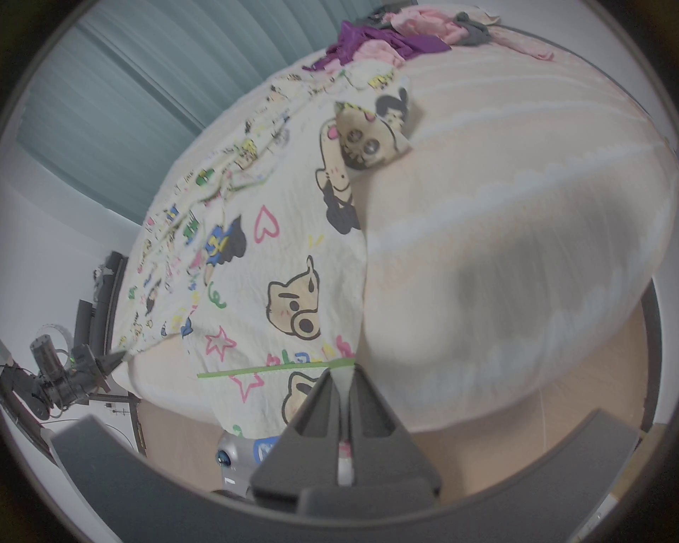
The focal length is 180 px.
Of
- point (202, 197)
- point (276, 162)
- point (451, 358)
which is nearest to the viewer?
point (451, 358)

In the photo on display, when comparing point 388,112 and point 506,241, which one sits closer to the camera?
point 506,241

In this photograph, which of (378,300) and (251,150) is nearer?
(378,300)

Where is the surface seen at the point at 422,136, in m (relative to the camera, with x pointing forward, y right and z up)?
(0.108, 0.062, 0.099)

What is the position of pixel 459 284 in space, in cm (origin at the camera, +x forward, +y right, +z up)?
(7.2, 5.4, -0.5)

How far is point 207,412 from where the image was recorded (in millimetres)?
114

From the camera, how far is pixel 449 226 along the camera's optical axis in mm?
81

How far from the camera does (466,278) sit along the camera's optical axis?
0.234 ft

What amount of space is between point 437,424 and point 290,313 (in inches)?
3.73

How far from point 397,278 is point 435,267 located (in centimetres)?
1.8

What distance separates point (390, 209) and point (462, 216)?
3.9cm

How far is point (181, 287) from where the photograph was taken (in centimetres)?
16.8

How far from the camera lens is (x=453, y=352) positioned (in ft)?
0.21

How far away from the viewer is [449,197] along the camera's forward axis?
3.37 inches

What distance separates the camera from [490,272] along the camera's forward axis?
0.221 feet

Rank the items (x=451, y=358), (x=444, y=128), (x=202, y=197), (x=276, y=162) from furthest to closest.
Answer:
(x=202, y=197)
(x=276, y=162)
(x=444, y=128)
(x=451, y=358)

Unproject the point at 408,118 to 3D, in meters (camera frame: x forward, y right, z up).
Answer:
(0.121, 0.060, 0.131)

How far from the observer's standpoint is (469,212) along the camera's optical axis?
3.11 inches

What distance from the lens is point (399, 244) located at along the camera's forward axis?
8.8 centimetres

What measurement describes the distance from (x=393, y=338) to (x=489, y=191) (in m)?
0.09

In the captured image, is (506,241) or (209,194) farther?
(209,194)

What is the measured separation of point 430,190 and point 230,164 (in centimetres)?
28.4

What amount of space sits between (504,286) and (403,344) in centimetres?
5.2
